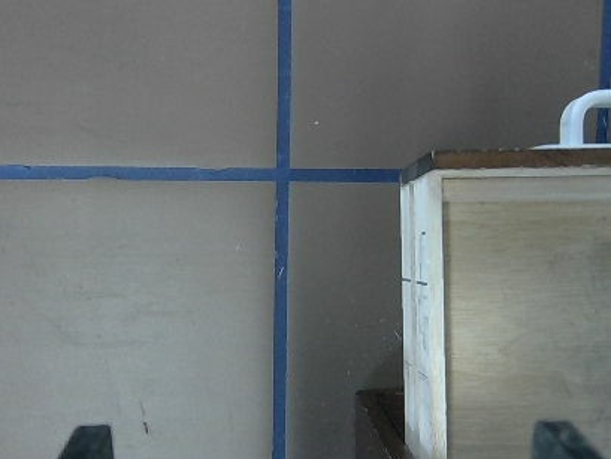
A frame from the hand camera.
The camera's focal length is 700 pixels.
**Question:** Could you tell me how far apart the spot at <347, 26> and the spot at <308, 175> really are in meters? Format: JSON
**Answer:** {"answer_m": 0.111}

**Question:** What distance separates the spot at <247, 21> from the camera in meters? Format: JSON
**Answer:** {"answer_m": 0.509}

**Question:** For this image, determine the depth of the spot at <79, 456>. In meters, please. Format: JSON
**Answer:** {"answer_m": 0.125}

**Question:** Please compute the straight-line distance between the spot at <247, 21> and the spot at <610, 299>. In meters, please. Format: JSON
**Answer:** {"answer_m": 0.306}

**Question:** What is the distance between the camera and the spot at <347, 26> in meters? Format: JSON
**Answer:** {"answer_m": 0.515}

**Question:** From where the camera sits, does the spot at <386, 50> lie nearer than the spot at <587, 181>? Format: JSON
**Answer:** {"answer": false}

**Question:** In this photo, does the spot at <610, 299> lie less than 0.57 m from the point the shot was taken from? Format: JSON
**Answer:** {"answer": true}

